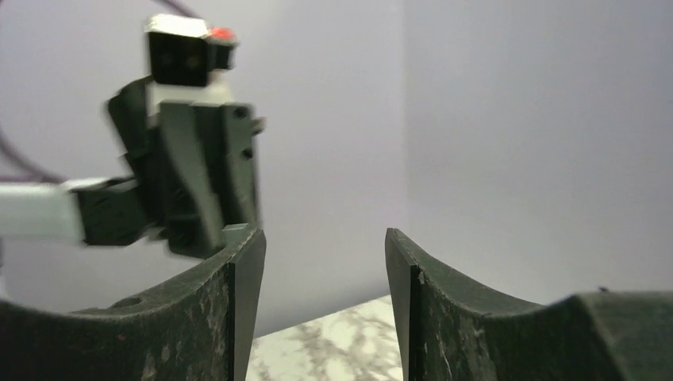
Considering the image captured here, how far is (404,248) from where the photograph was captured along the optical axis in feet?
0.38

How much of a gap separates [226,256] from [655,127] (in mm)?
611

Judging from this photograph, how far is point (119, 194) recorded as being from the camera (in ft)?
0.92

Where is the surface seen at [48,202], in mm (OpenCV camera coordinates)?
(-265, 9, 312)

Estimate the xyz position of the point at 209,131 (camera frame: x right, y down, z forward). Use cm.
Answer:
(-9.1, -4.3, 24.2)

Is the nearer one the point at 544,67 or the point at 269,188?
the point at 544,67

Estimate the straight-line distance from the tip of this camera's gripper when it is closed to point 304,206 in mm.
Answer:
696

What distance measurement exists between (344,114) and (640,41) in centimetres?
55.4

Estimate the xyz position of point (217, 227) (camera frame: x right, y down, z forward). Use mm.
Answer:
(-64, 18, 181)

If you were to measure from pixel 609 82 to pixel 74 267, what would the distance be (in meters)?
0.96

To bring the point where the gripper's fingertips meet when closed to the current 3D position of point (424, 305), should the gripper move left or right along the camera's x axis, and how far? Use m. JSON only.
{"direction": "right", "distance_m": 0.026}

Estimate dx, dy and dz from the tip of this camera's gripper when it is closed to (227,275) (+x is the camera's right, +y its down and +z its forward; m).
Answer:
(-0.026, 0.005, -0.052)

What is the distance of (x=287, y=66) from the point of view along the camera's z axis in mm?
765

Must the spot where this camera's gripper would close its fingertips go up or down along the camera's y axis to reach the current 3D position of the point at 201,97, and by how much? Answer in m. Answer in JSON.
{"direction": "up", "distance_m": 0.088}

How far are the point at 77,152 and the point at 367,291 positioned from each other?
2.462 ft

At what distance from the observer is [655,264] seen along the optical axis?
0.50 metres

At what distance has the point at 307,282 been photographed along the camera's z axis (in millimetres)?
878

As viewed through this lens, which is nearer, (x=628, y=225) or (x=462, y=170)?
(x=628, y=225)

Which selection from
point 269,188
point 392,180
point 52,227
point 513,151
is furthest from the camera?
point 392,180

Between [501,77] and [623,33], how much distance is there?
20.2 cm

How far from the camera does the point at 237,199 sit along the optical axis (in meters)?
0.20

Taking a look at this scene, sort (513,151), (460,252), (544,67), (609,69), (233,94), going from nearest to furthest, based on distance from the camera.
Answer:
(609,69), (544,67), (513,151), (233,94), (460,252)

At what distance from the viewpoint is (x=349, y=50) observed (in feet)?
2.72

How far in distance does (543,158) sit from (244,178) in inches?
23.51

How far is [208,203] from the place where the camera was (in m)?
0.19

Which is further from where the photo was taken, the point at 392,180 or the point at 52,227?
the point at 392,180

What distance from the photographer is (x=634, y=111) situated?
492mm
